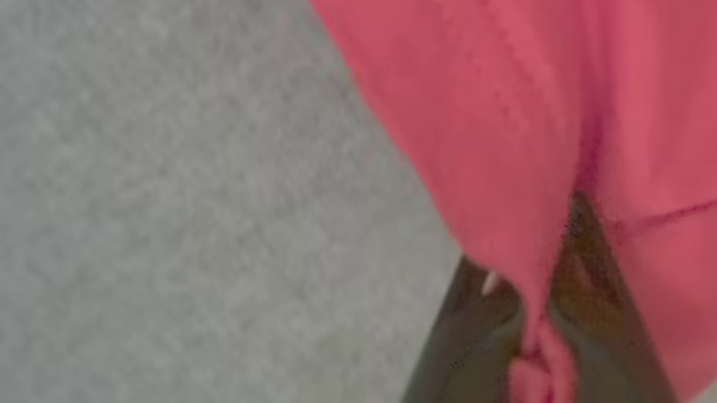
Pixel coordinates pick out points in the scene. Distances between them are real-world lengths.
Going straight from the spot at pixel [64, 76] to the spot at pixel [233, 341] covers 6.0 cm.
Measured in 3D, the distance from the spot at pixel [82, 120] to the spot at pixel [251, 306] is 4.6 cm.
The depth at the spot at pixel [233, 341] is 14.8 cm.
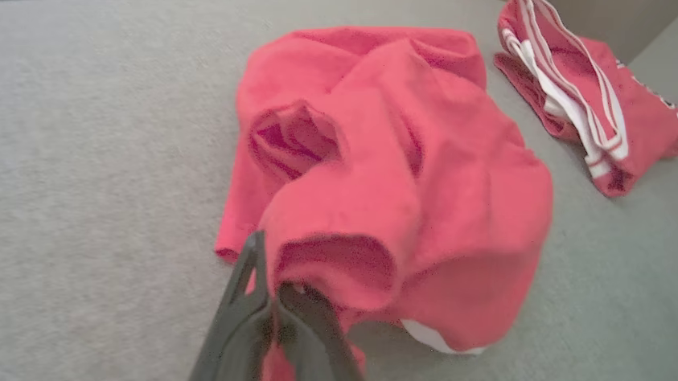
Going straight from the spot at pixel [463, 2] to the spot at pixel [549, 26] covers 19.0 cm.
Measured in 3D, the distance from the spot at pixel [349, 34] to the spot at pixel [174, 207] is 14.1 cm.
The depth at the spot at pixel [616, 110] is 38.5 cm.
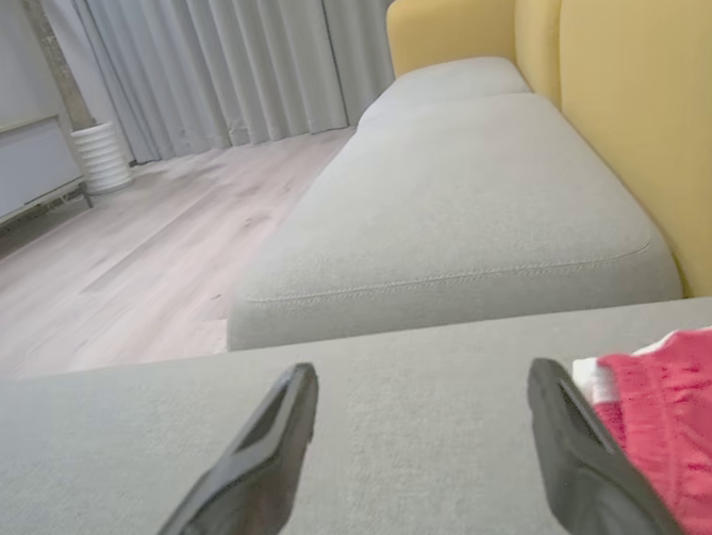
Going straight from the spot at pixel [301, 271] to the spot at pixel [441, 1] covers 236.4 cm.
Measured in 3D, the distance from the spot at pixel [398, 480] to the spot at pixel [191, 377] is 23.9 cm.
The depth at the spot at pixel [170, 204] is 280.4 cm.
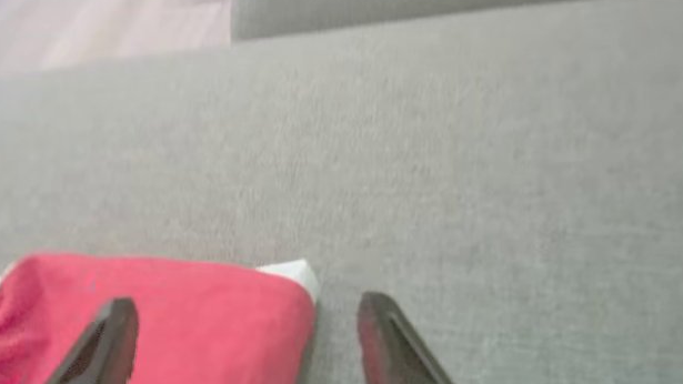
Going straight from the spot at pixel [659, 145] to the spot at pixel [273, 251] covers 15.6 cm.
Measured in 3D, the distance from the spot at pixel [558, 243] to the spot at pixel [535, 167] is 4.0 cm.
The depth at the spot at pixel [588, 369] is 17.9 cm.
